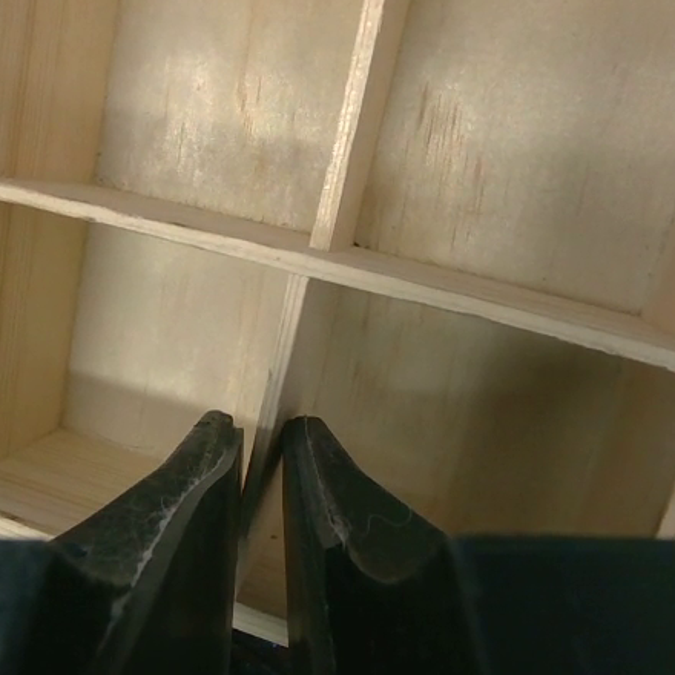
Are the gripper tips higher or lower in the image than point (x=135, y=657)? higher
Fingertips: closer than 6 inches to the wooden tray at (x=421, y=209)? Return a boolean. true
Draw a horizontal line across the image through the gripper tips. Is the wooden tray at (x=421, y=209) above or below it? above
